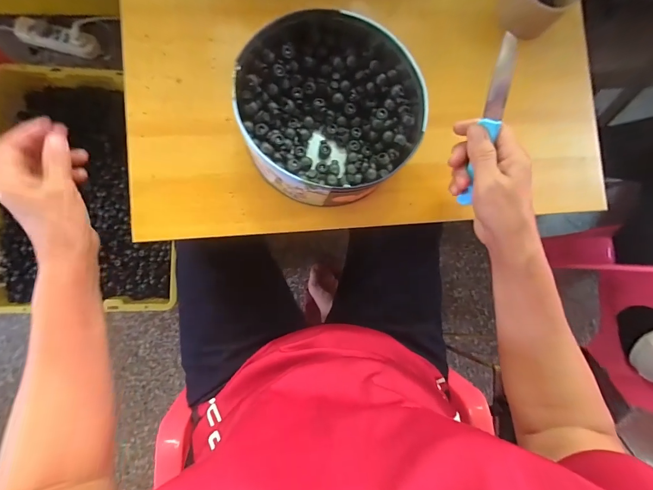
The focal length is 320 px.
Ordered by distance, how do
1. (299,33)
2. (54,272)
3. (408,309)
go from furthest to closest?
(408,309), (299,33), (54,272)

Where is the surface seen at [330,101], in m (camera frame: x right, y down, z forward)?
(0.004, -0.166, 0.374)

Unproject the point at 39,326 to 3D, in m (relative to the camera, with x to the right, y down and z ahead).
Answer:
(-0.264, 0.075, 0.299)

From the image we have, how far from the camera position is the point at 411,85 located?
372 millimetres

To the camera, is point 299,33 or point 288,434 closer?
point 288,434

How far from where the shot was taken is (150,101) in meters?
0.37

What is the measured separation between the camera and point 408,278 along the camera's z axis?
51.8 cm

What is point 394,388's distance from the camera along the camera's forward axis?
331 millimetres

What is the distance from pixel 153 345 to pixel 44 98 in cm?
61.4

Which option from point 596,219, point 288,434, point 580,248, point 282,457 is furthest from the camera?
point 596,219

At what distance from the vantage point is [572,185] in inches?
17.66

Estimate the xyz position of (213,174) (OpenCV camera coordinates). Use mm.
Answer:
(-133, -83, 381)

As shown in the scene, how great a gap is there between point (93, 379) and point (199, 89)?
0.33 metres

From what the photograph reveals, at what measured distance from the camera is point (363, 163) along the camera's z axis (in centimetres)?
38.2

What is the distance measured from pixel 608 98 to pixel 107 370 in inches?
44.45

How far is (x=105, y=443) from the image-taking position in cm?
31.8

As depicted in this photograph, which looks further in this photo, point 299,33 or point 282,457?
point 299,33

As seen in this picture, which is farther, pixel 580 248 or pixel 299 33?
pixel 580 248

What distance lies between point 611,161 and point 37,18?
146.1 cm

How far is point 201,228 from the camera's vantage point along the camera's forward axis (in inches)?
14.75

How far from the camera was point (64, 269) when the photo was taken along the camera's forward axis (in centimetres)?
30.9

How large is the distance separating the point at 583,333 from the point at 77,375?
1233 mm

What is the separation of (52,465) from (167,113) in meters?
0.36
